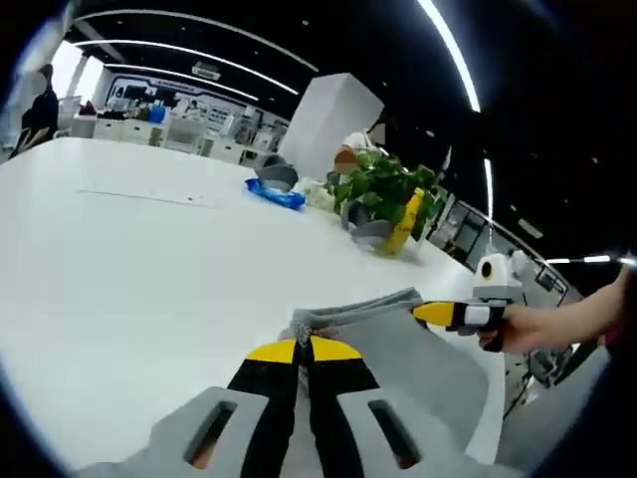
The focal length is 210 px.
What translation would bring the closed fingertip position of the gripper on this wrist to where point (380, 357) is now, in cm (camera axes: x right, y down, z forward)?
(5.9, 4.2, 2.0)

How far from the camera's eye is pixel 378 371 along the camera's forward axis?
0.434ft

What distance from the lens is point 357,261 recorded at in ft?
1.374

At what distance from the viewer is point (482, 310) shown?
0.166 m

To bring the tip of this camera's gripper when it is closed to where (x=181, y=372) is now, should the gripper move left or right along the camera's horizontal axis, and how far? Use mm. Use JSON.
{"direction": "left", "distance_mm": 80}

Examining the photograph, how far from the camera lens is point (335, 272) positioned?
1.088 feet

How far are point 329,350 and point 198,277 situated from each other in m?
0.155

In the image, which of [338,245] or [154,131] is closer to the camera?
[338,245]

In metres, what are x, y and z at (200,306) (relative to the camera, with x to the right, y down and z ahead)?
(-0.094, 0.054, 0.156)

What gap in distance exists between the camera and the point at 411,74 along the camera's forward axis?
2.012m

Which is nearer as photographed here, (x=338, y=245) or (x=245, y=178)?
(x=338, y=245)

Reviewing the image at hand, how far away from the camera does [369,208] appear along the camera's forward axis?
0.582 metres

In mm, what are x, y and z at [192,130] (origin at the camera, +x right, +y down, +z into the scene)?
(-1470, -1383, 2050)

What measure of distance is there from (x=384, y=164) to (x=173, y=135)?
2.547m

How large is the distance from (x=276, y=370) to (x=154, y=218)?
0.890 ft

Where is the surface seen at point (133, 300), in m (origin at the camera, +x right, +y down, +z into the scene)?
(-0.142, 0.046, 0.119)

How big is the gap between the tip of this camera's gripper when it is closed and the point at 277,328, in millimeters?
63

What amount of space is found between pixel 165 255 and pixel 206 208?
0.557ft

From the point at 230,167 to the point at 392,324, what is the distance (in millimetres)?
805

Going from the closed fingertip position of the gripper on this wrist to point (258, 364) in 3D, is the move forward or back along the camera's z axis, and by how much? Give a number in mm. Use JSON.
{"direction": "back", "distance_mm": 49}

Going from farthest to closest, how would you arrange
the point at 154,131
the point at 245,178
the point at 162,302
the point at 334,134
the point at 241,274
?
1. the point at 334,134
2. the point at 154,131
3. the point at 245,178
4. the point at 241,274
5. the point at 162,302

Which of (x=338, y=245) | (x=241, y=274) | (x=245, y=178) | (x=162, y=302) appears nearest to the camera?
(x=162, y=302)

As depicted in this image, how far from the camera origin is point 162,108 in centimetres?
205.7

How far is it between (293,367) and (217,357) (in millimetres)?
80

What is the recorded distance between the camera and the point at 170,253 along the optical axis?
0.194 meters

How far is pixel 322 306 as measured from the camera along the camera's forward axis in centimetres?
23.3

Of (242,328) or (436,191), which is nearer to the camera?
(242,328)
